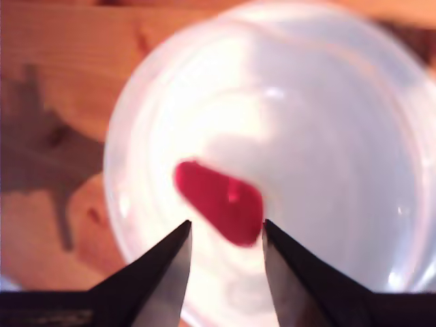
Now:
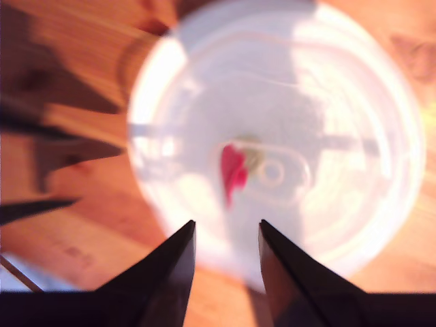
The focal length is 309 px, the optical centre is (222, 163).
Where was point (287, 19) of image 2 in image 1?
[289, 31]
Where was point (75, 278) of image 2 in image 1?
out of view
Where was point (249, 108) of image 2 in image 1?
[261, 140]
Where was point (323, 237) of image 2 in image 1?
hidden
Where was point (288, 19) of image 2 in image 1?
[290, 31]
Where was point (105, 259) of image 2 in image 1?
hidden
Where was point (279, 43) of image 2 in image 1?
[285, 61]
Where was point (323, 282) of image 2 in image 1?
on the gripper
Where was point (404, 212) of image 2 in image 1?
out of view
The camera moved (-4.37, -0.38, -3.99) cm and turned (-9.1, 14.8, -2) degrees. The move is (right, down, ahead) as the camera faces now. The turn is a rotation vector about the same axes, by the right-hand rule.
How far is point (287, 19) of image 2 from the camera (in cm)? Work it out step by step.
Match in image 1: (289, 31)
Lens distortion: small
Corrected for the turn = (289, 31) rotated by (9.1, -14.8, 2) degrees = (216, -26)
Parallax in x = 216 − 287 = -71 px
Pixels from centre = 216 − 222 = -6 px
Depth = (focal length × move right − pixels from centre × move ahead) ÷ parallax = (309 × (-4.37) − (-6) × (-3.99)) ÷ (-71) = (-1350.33 − 23.94) ÷ (-71) = -1374.27 ÷ (-71) = 19.4 cm
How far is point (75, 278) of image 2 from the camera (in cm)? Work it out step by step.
Match in image 1: out of view, so can't triangulate
Depth by eye ≈ 32.6 cm
